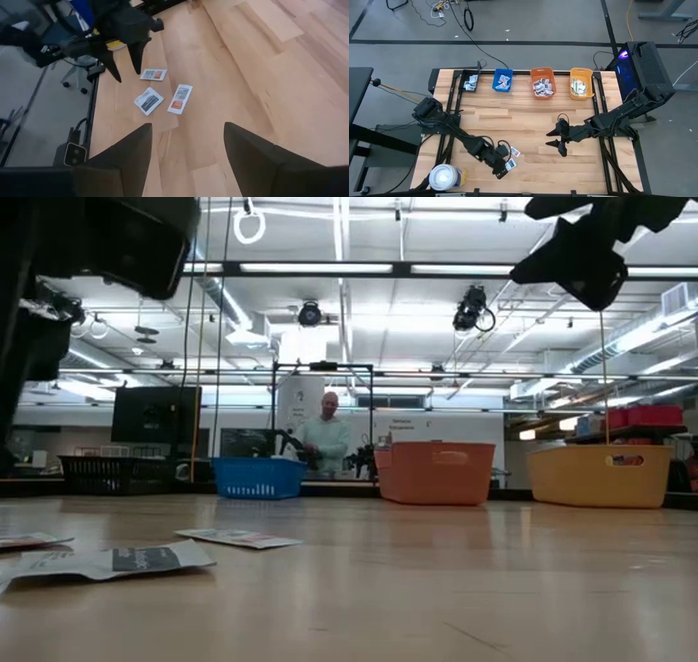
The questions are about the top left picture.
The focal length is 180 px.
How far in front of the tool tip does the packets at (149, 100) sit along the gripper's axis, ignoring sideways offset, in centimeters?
About 25.1 centimeters, forward only.
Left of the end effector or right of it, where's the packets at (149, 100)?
Easy: left.
